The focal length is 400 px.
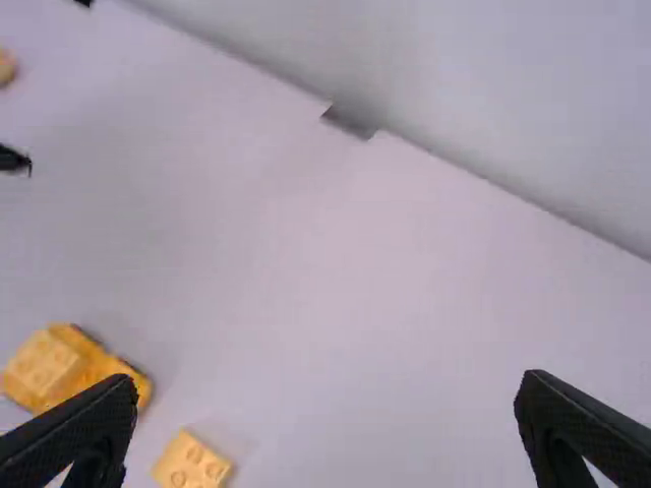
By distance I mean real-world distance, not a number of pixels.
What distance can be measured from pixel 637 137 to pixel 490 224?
0.138 meters

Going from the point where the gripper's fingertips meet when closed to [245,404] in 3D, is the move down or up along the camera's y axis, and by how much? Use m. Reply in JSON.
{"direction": "down", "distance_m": 0.081}

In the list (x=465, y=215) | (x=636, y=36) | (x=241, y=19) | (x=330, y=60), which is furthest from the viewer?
(x=241, y=19)

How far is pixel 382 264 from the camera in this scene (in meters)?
0.368

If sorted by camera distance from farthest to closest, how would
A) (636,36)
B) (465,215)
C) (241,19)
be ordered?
1. (241,19)
2. (465,215)
3. (636,36)

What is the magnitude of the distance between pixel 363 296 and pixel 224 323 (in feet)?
0.395

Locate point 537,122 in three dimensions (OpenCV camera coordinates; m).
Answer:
(0.201, -0.121, 0.378)

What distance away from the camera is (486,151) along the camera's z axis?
43.1 centimetres

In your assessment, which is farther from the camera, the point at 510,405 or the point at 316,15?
the point at 316,15

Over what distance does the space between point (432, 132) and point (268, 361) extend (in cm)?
31.0

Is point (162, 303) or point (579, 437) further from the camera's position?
point (162, 303)

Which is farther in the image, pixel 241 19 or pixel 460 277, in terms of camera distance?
pixel 241 19

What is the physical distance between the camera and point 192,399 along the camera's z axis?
296mm

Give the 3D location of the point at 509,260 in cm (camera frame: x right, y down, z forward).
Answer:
(17.4, 1.1, 38.0)

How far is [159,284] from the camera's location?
343 mm

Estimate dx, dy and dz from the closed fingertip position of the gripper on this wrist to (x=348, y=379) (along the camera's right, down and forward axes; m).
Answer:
(0.016, 0.068, 0.217)

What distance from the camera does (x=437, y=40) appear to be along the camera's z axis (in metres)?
0.379

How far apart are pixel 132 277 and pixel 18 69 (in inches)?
13.40

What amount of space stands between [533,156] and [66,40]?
58.7cm

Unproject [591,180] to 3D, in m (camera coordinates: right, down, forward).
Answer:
(0.259, -0.067, 0.387)

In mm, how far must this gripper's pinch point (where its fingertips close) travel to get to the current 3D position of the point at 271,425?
222

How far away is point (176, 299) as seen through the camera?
0.337 m

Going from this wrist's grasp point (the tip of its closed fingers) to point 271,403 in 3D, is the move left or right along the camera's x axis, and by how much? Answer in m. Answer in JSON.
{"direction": "left", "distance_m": 0.042}

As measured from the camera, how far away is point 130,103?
459 mm

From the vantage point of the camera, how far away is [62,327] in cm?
28.7

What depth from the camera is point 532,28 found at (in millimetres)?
328

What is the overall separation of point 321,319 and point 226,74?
345 mm
